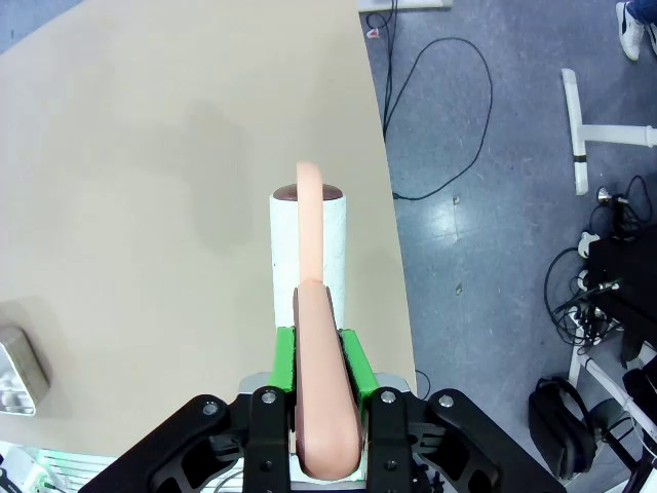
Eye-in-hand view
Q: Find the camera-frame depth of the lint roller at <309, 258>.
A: 6.7 inches
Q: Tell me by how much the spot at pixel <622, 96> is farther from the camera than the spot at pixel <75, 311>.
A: 29.4 inches
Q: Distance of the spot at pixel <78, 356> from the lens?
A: 15.6 inches
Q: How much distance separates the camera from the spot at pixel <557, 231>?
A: 50.7 inches
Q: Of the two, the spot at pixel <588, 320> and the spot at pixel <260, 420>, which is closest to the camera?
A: The spot at pixel <260, 420>
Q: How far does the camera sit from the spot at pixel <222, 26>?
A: 11.8 inches
